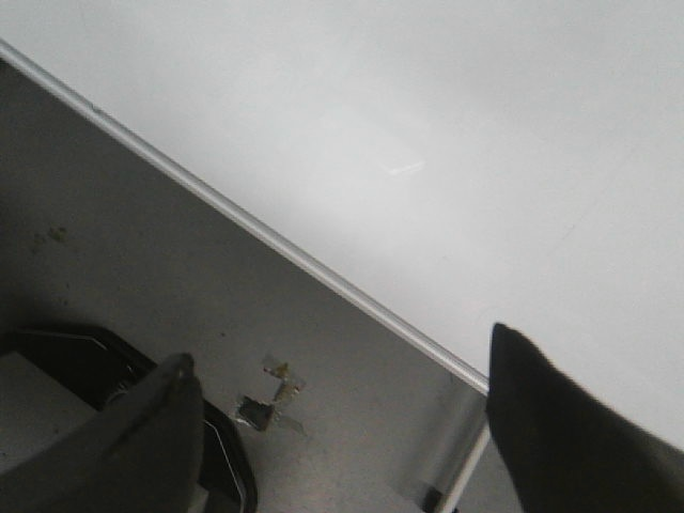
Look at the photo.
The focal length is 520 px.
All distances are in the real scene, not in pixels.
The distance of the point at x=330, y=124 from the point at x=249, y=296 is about 79.8 centimeters.
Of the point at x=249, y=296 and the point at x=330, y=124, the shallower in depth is the point at x=330, y=124.
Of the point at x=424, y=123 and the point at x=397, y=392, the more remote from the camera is the point at x=397, y=392.
